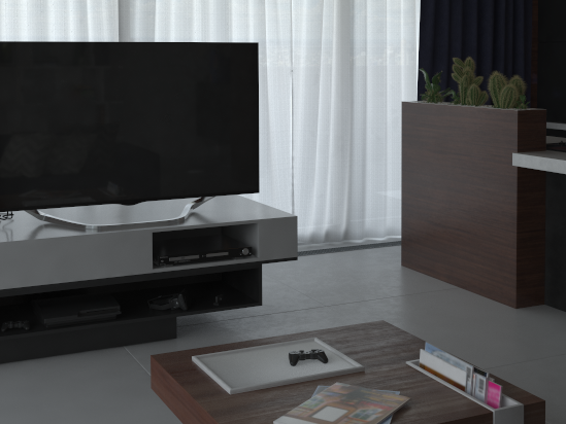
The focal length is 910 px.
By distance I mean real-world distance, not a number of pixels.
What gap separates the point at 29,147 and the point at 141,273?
702 mm

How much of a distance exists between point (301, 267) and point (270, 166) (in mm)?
716

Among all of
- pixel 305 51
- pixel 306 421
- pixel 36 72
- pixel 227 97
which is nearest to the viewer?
pixel 306 421

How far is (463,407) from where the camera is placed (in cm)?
235

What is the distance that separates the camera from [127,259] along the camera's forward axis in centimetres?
384

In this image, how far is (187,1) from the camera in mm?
5303

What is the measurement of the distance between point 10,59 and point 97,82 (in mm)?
369

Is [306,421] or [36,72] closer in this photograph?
[306,421]

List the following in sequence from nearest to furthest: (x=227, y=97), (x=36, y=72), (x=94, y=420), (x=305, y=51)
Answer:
(x=94, y=420), (x=36, y=72), (x=227, y=97), (x=305, y=51)

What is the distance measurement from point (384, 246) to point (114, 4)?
2.27 m

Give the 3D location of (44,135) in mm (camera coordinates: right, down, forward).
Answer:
(-995, -323, 3816)

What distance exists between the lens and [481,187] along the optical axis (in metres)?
4.62

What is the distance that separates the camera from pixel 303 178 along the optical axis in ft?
19.2

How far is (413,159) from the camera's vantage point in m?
5.16

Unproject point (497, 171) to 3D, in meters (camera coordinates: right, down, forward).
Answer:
(1.06, -0.20, 4.49)

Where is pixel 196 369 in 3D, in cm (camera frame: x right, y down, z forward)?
(-24, 44, 264)

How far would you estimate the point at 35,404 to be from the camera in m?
3.32

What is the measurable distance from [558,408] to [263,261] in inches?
56.3

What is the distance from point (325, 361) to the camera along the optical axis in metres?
2.65

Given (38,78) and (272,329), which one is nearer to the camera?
(38,78)

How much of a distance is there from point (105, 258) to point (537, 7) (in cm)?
393

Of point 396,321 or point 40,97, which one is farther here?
point 396,321

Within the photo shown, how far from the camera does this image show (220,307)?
13.3ft
